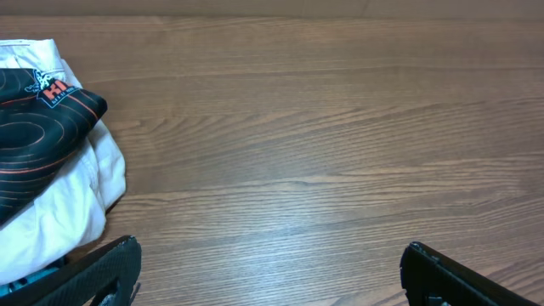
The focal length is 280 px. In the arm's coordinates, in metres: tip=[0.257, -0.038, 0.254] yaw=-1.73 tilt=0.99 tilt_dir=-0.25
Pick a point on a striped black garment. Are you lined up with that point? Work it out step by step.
Striped black garment: at (52, 111)
Going straight down, the gripper lands at: (241, 294)
Gap right in the picture ~ -0.215 m
Gap up in the picture ~ 0.163 m
Picture right, in the arm's axes = (cos(yaw), sin(yaw)) = (cos(-1.73), sin(-1.73)) = (-0.159, -0.987)
Picture up, in the arm's axes = (-sin(yaw), cos(yaw)) = (0.987, -0.159)
Move = gap right * picture right + gap up * picture up = -0.215 * (-0.159, -0.987) + 0.163 * (0.987, -0.159) = (0.195, 0.186) m
New position = tip + move = (0.257, -0.038) + (0.195, 0.186) = (0.452, 0.148) m
Distance to move = sqrt(0.195**2 + 0.186**2) = 0.269 m
Lined up (within 0.02 m)? 0.269 >= 0.02, so no
